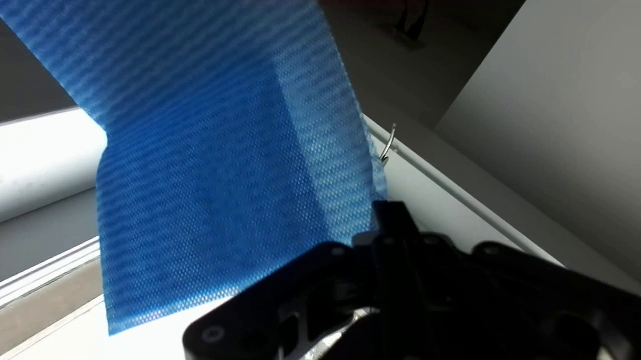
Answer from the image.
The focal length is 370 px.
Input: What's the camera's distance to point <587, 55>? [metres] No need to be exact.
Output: 0.45 metres
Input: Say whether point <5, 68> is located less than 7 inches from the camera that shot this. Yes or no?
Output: no
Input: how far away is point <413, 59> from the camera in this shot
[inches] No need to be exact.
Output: 31 inches
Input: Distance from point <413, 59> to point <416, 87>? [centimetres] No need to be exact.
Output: 14 centimetres
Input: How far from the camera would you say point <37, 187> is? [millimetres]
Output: 325 millimetres
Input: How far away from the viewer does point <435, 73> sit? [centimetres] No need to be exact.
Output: 78 centimetres
